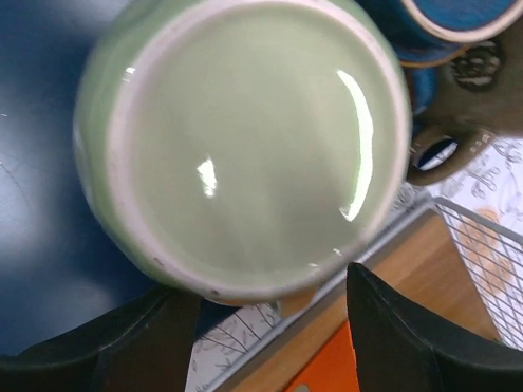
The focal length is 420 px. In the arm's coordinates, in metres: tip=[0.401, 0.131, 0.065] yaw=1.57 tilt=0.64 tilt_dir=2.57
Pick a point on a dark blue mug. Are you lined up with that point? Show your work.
Dark blue mug: pixel (434, 5)
Where the gripper would land if lowered vertically: (234, 224)
Gap right in the image ≈ 0.032 m
Gap up in the image ≈ 0.083 m
Image right, in the arm's axes = (cos(yaw), sin(yaw)) = (cos(1.57), sin(1.57)) = (0.001, 1.000)
Image up, in the arm's axes = (-sin(yaw), cos(yaw)) = (-1.000, 0.001)
Move = gap right × image right + gap up × image up = 0.032 × (0.001, 1.000) + 0.083 × (-1.000, 0.001) = (-0.083, 0.032) m
New position = tip + move = (0.401, 0.131) + (-0.083, 0.032) = (0.318, 0.163) m
Length of the move = √((-0.083)² + 0.032²) = 0.089 m
Lined up (within 0.02 m)? 0.089 ≥ 0.02, so no
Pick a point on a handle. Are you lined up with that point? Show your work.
Handle: pixel (471, 140)
Where the gripper would land if lowered vertically: (234, 224)
Gap right in the image ≈ 0.090 m
Gap up in the image ≈ 0.040 m
Image right, in the arm's axes = (cos(yaw), sin(yaw)) = (cos(1.57), sin(1.57)) = (0.001, 1.000)
Image up, in the arm's axes = (-sin(yaw), cos(yaw)) = (-1.000, 0.001)
Move = gap right × image right + gap up × image up = 0.090 × (0.001, 1.000) + 0.040 × (-1.000, 0.001) = (-0.040, 0.090) m
New position = tip + move = (0.401, 0.131) + (-0.040, 0.090) = (0.361, 0.221) m
Length of the move = √((-0.040)² + 0.090²) = 0.098 m
Lined up (within 0.02 m)? 0.098 ≥ 0.02, so no
